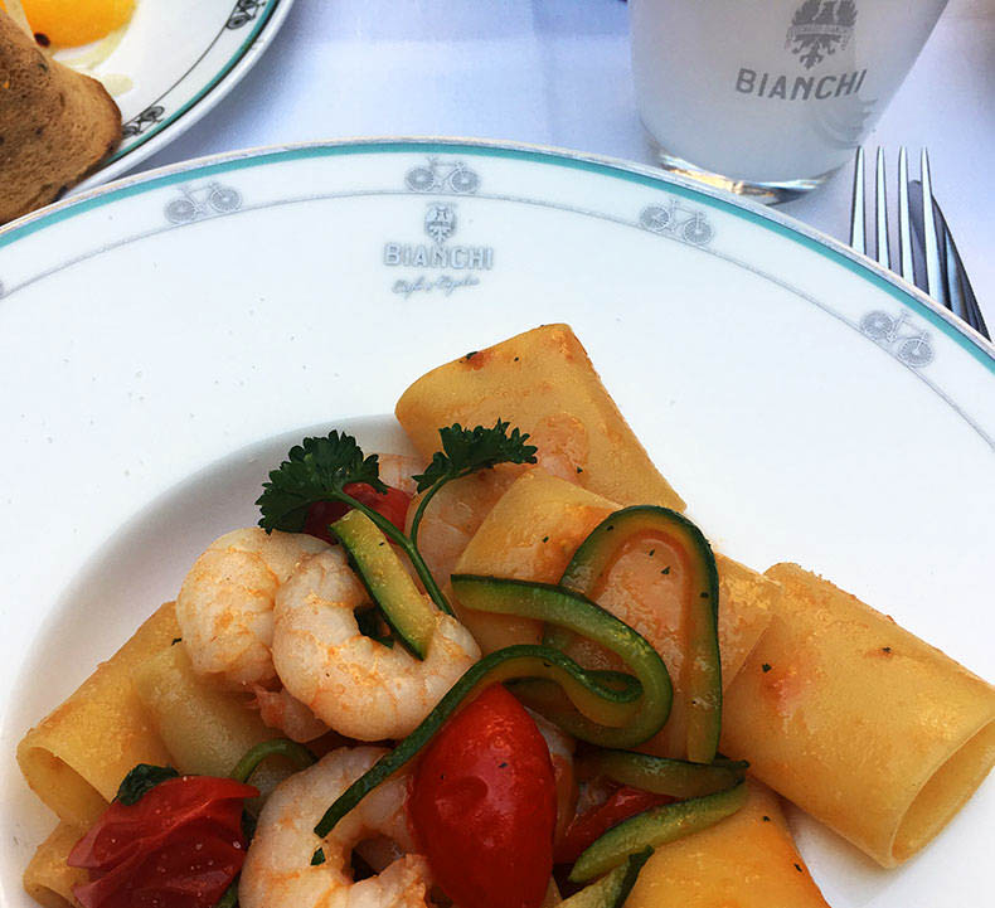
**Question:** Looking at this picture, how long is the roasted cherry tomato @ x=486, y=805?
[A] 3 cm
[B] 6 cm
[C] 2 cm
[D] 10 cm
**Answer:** [A]

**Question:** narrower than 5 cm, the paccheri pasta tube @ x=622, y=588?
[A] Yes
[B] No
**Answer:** [A]

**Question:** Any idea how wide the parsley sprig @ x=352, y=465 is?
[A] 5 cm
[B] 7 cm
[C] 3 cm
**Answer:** [A]

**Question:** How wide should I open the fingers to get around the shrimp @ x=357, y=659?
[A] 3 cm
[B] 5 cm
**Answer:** [A]

